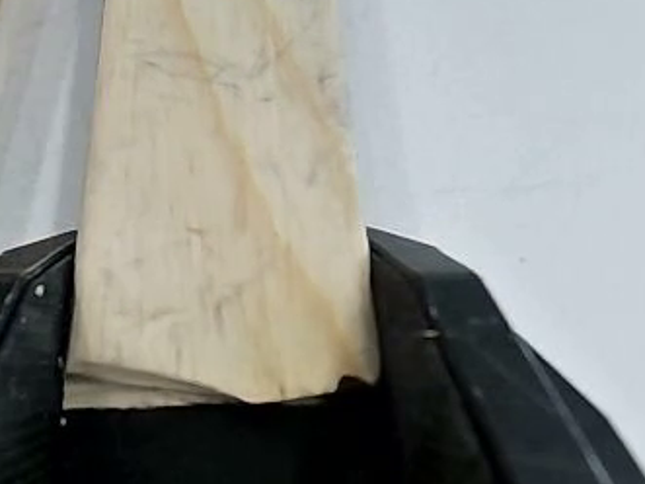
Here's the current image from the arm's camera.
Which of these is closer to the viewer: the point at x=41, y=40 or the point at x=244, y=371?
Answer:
the point at x=244, y=371
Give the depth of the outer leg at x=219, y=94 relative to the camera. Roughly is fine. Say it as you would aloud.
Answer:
nine centimetres
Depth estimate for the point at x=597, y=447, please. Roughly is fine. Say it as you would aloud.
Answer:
six centimetres
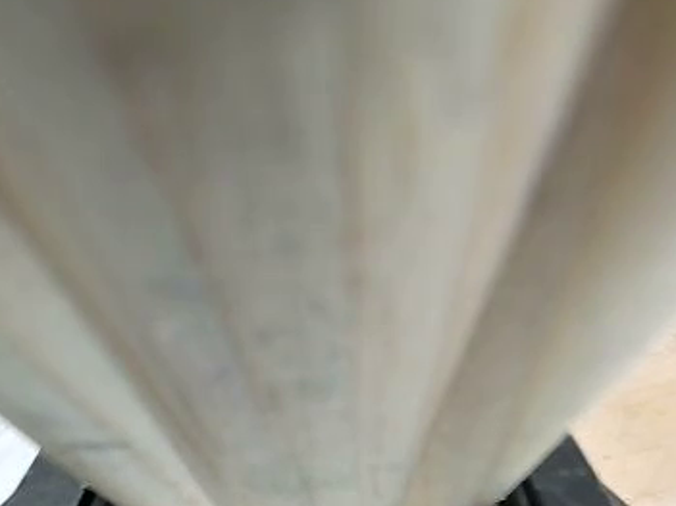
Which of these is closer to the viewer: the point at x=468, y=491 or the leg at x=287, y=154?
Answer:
the leg at x=287, y=154
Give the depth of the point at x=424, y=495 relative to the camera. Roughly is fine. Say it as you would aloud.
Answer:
six centimetres
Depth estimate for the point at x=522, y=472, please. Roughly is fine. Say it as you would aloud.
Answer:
six centimetres
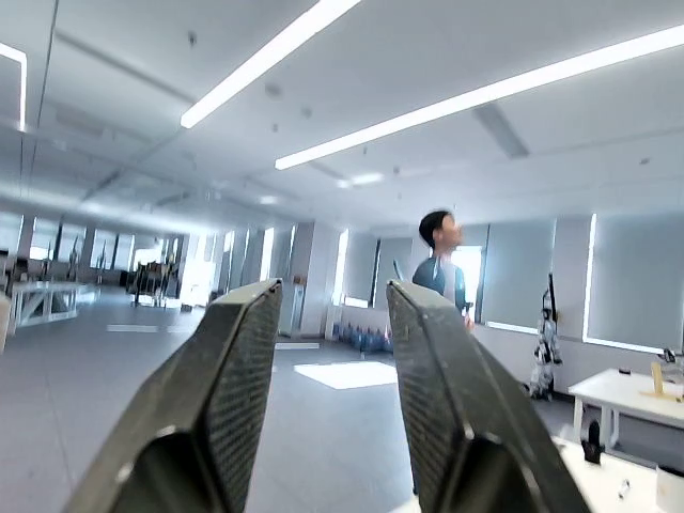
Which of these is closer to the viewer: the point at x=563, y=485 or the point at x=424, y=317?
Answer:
the point at x=563, y=485
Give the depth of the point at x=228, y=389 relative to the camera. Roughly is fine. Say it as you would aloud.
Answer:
six centimetres
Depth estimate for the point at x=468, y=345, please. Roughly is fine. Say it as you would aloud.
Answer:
six centimetres
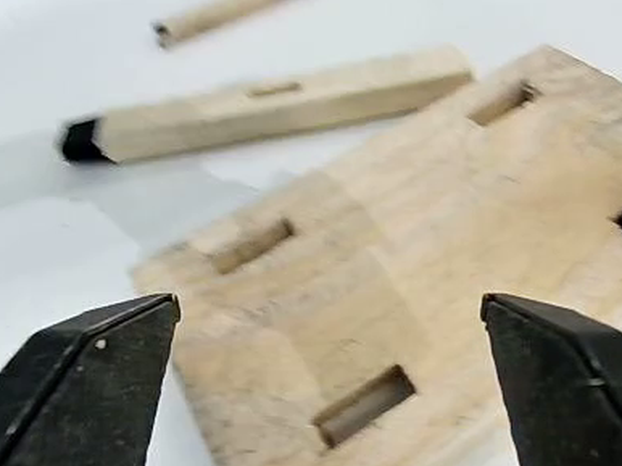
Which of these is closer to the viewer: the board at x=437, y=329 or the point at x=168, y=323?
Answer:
the point at x=168, y=323
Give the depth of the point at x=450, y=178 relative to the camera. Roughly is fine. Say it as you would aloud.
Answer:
twenty-two centimetres
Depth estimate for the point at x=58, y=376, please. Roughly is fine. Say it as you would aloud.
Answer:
six centimetres
